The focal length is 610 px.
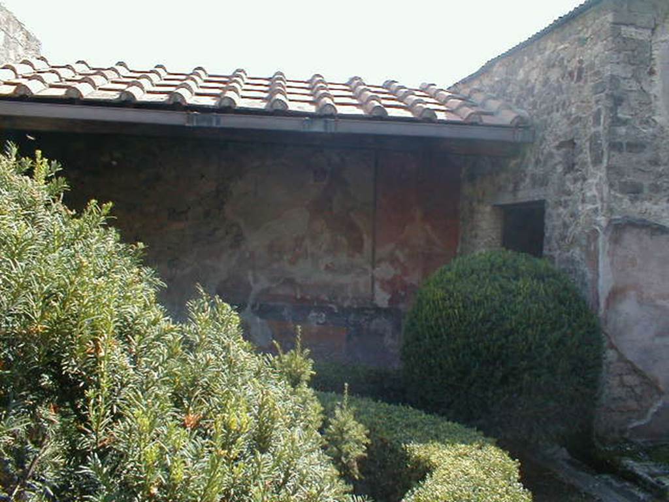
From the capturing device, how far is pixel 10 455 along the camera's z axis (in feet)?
4.87

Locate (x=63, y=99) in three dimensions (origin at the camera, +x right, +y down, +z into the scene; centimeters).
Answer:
(-220, -123, 498)

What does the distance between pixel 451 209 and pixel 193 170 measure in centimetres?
291

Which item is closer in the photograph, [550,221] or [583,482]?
[583,482]

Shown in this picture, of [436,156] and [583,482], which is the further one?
[436,156]

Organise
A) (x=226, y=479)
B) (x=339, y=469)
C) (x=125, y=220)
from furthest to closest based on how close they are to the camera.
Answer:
(x=125, y=220) → (x=339, y=469) → (x=226, y=479)

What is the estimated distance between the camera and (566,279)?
471 centimetres

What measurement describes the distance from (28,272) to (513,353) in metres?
3.39

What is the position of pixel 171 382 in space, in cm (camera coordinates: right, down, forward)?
(-47, 38, 177)

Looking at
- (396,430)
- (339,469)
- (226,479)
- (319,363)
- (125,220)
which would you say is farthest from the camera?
(125,220)

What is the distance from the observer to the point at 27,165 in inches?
89.1

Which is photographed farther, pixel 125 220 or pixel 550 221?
pixel 125 220

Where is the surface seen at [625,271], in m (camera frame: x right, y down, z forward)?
(2.23, 0.16, 4.71)

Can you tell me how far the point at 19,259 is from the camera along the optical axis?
5.46 feet

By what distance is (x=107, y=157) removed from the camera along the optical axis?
645 centimetres

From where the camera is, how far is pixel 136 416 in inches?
59.7

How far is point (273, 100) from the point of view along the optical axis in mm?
5277

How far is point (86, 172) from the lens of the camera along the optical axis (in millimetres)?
6406

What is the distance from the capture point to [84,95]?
5.03 m

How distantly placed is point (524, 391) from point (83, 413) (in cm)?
335

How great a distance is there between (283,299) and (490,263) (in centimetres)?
262

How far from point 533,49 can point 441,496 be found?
467cm

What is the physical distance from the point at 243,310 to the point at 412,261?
6.37 feet
